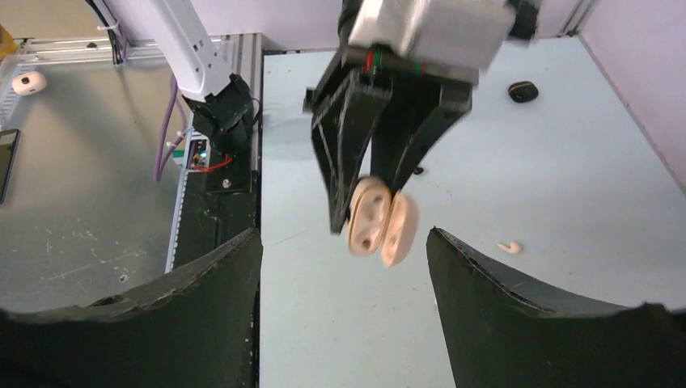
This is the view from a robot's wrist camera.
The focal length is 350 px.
Question: The surface at <52, 52> is how far from the camera?
A. 47.2 cm
B. 73.7 cm
C. 30.3 cm
Answer: B

Question: Find the distance between the surface at <646, 17> and the camera.
A. 64.0 cm
B. 105.4 cm
Answer: A

Question: The surface at <167, 157>: less than 140 cm from camera?
A. Yes
B. No
Answer: A

Question: Find the depth of the surface at <215, 234>.
A. 26.2 cm
B. 53.2 cm
Answer: B

Question: The surface at <209, 111>: less than 80 cm from camera?
A. Yes
B. No
Answer: A

Question: How far does the camera sit from the surface at <493, 201>?
A. 56.7 cm
B. 86.9 cm
C. 133.3 cm
D. 37.0 cm
Answer: A

Question: What is the distance between the surface at <209, 111> and the surface at <52, 52>, measured point to point?
A. 85.2 cm
B. 53.7 cm
Answer: B

Question: is the surface at <514, 179> closer than 110 cm to the camera
A. No
B. Yes
Answer: B

